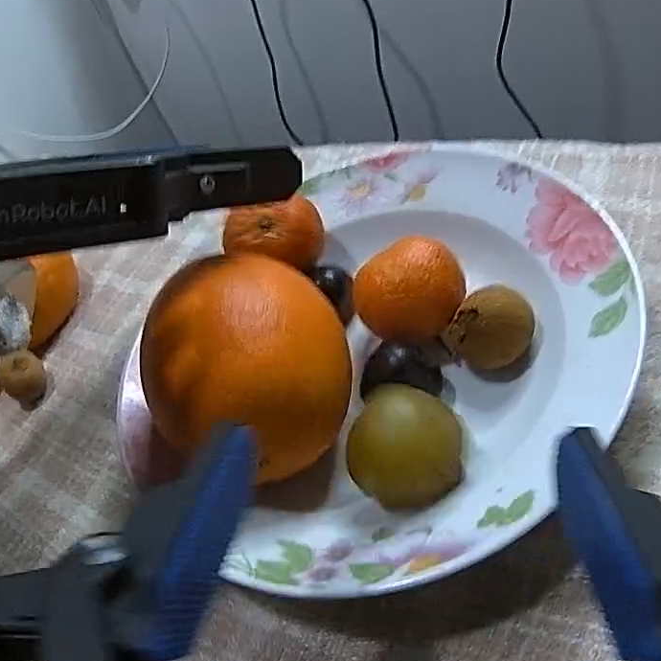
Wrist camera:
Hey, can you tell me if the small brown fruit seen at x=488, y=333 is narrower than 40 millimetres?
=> yes
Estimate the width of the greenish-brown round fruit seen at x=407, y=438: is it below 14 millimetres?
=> no
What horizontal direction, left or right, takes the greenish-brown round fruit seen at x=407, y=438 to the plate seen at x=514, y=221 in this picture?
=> right
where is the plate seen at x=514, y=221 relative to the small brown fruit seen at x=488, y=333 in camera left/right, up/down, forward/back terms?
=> 15 millimetres right, 38 millimetres up, 33 millimetres forward
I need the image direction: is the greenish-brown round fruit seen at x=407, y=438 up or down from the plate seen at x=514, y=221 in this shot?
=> down
